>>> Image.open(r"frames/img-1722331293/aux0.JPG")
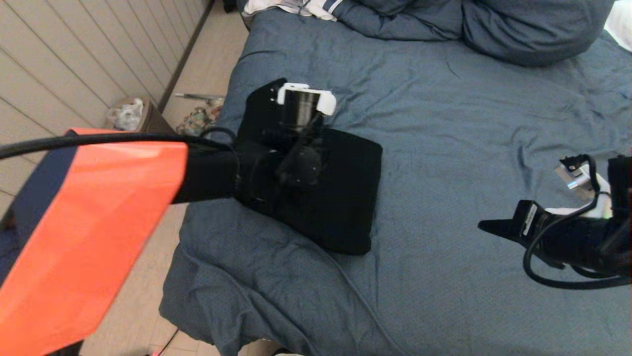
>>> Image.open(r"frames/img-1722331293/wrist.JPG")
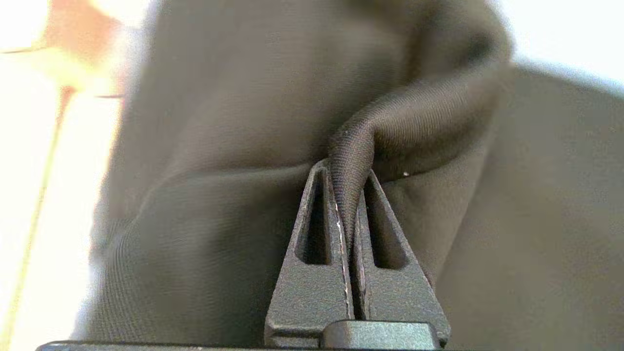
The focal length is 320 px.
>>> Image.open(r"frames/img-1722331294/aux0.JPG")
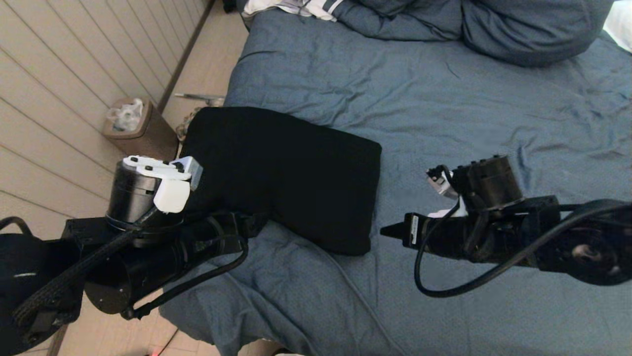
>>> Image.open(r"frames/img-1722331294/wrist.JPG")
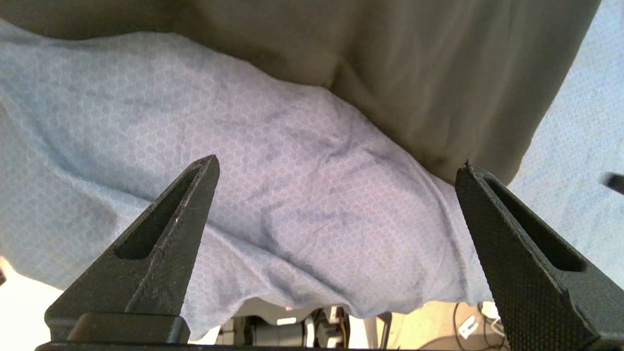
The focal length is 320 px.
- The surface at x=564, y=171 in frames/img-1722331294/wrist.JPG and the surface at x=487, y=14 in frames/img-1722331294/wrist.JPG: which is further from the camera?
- The surface at x=564, y=171 in frames/img-1722331294/wrist.JPG
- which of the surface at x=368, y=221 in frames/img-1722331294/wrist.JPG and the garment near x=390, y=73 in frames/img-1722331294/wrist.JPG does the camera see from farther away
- The surface at x=368, y=221 in frames/img-1722331294/wrist.JPG
